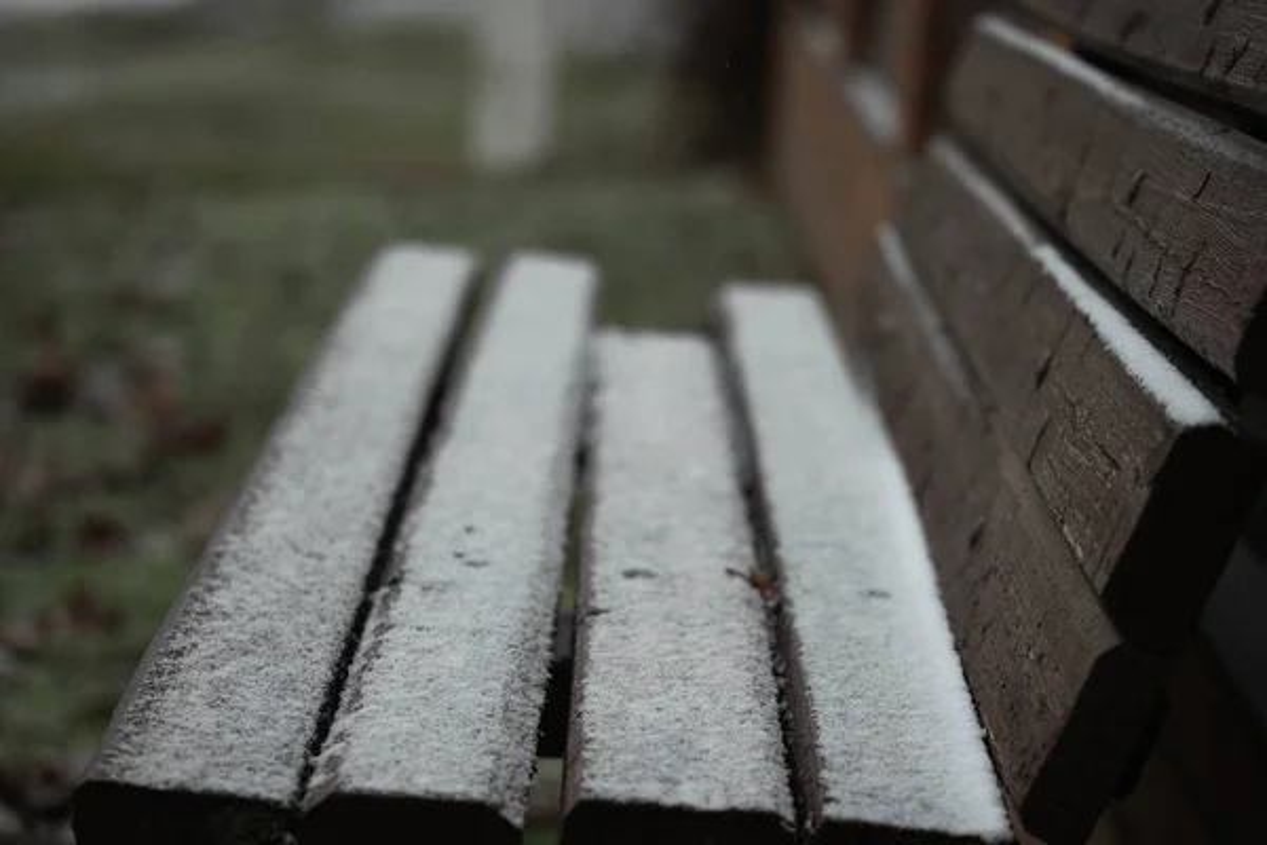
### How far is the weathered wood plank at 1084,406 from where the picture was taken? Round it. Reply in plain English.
I'd say 1.4 m.

